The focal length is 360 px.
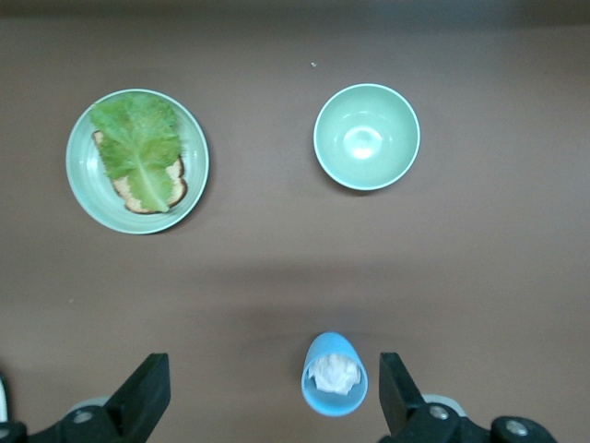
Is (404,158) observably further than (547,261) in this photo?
No

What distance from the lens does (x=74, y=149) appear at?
496mm

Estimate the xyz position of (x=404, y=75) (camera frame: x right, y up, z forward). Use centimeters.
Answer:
(15.0, 21.1, 50.0)

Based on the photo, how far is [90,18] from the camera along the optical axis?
50.5 cm

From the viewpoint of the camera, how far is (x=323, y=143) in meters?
0.48

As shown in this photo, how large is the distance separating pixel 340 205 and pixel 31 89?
1.565 ft

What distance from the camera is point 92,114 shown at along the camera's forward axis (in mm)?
474

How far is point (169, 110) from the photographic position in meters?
0.49

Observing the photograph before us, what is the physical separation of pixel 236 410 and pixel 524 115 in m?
0.60

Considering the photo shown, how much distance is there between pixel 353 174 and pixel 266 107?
0.16 meters

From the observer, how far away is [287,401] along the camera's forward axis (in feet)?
1.74

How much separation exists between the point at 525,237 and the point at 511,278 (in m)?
0.06

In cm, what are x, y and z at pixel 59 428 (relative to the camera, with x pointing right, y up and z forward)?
(-6.7, -5.7, 10.0)

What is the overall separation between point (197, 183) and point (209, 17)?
236 mm

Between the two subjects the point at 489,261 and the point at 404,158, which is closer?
the point at 404,158

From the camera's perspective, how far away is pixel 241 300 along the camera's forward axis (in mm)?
523

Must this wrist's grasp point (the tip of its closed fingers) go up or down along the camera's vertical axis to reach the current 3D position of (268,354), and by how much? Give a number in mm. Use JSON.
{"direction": "down", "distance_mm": 129}

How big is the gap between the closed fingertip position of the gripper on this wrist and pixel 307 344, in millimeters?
379

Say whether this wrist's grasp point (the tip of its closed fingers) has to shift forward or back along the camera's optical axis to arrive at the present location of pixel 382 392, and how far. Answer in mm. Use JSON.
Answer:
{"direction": "back", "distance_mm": 20}

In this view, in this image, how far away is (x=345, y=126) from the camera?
1.608 feet

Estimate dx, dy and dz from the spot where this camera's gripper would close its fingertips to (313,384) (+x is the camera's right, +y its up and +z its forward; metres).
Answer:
(0.032, -0.149, 0.310)

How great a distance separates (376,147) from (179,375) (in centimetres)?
44.0

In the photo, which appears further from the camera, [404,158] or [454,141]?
[454,141]

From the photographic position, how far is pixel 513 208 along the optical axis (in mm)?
506

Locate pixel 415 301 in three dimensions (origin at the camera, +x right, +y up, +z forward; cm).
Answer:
(17.0, -11.0, 51.7)
